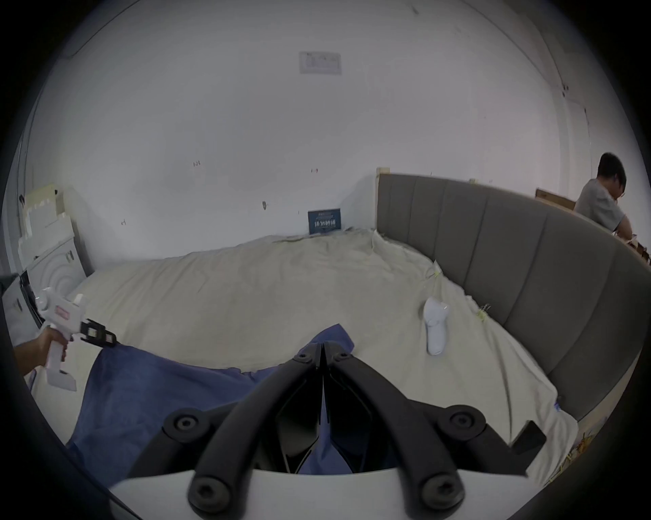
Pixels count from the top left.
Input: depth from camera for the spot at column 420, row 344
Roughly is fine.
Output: Roughly 327 mm from the viewpoint.
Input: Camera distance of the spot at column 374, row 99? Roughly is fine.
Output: The spot at column 374, row 99 sits about 793 mm away.
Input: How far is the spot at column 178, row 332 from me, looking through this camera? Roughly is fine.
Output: Roughly 373 mm from the viewpoint.
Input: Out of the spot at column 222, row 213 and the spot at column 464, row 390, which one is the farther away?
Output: The spot at column 222, row 213 is more distant.
